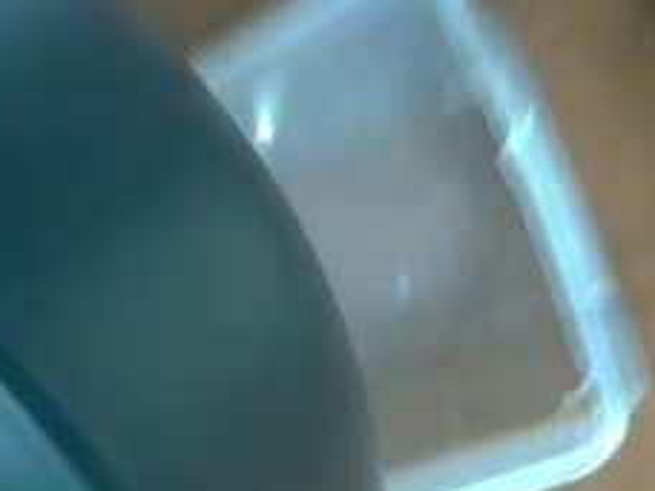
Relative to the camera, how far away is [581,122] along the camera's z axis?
1.256ft

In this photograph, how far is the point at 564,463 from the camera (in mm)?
288

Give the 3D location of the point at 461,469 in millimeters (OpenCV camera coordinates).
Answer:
(45, 75, 312)

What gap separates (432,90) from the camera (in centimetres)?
41.5

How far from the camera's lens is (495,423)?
1.293 feet

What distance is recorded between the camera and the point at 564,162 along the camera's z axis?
1.265 feet

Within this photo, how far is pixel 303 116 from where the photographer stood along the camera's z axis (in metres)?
0.43

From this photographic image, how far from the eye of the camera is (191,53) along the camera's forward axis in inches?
19.17

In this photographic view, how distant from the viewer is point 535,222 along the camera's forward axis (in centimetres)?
38.7

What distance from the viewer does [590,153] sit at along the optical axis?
1.247 feet

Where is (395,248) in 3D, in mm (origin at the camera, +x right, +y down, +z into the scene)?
(31, 1, 421)

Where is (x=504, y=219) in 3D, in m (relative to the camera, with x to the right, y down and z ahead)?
(0.075, -0.011, 0.397)
